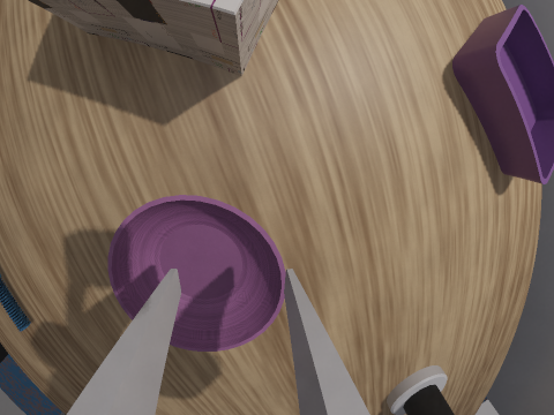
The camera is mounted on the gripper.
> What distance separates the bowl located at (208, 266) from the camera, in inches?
7.2 in.
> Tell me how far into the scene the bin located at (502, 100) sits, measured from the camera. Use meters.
0.138 m.
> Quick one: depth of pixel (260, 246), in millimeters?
165 mm.
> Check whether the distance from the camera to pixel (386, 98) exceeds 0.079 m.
Yep.
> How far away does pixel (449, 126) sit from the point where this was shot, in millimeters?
179 mm.
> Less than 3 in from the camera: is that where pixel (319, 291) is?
Nope.
